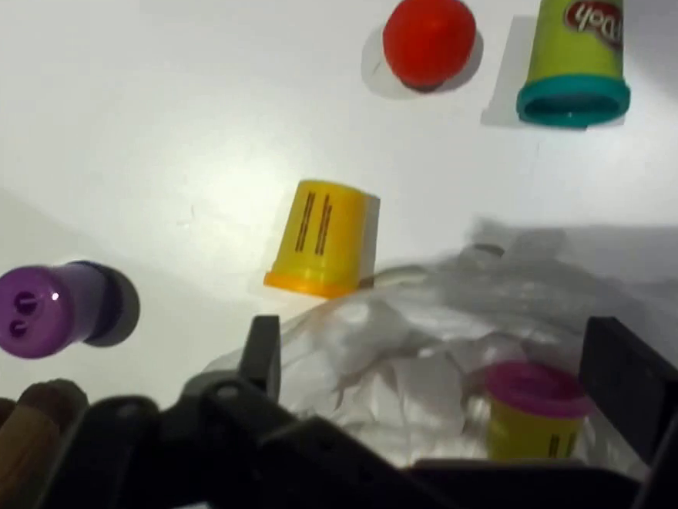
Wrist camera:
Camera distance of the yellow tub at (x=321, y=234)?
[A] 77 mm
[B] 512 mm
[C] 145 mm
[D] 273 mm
D
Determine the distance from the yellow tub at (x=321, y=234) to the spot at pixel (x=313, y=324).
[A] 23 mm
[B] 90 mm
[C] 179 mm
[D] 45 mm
D
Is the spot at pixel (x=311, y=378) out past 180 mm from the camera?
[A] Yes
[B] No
A
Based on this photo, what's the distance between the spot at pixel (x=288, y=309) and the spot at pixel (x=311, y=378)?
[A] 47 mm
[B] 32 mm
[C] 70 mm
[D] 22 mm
C
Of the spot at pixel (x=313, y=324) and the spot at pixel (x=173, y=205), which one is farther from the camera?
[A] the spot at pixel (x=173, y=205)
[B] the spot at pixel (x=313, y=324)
A
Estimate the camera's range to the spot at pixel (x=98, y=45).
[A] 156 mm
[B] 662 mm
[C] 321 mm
C
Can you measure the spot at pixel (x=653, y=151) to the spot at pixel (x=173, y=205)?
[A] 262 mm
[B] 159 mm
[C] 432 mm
A
